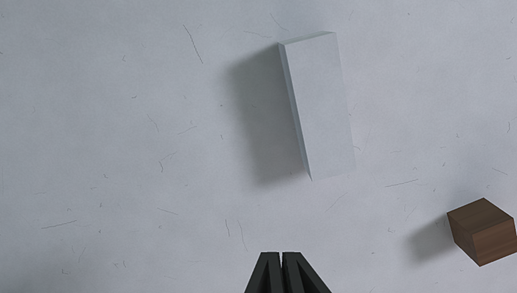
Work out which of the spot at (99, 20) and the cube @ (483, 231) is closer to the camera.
The spot at (99, 20).
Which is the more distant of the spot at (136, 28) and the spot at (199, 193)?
The spot at (199, 193).
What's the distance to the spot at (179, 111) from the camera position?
14.6 cm.
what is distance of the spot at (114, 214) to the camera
15.9 cm.
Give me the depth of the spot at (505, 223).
15.5 cm.
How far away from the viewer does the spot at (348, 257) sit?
17.8 cm.
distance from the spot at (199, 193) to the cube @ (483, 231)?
12.6 cm.
